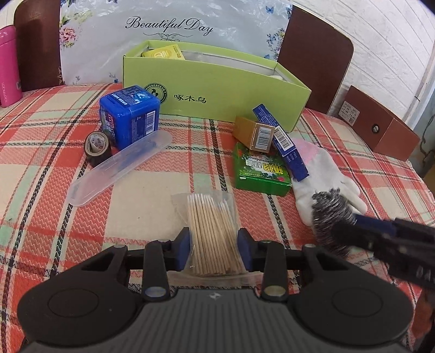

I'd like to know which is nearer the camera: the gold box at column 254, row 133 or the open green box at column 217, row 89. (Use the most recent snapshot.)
gold box
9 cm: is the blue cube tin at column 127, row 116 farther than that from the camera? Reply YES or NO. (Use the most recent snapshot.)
YES.
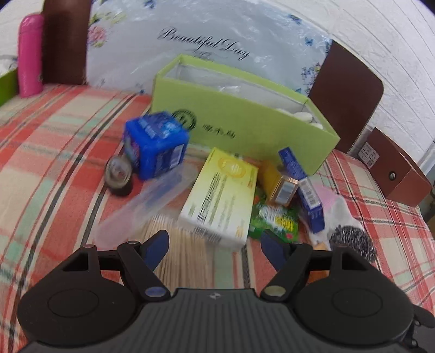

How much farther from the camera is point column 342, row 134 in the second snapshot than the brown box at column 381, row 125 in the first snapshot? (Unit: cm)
8.4
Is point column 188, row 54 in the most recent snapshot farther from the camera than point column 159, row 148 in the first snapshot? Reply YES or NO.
YES.
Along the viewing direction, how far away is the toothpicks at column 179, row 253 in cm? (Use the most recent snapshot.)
17.3
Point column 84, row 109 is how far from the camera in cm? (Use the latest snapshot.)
27.4
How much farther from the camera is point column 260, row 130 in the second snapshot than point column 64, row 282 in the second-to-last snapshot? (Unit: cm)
21.1
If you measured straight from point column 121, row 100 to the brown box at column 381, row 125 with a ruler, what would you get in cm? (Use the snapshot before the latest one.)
54.2
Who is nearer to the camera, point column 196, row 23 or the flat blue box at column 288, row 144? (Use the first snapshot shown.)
flat blue box at column 288, row 144
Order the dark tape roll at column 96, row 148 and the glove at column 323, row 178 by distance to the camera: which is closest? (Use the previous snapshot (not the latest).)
dark tape roll
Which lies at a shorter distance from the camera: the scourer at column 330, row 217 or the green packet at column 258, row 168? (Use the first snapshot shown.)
scourer
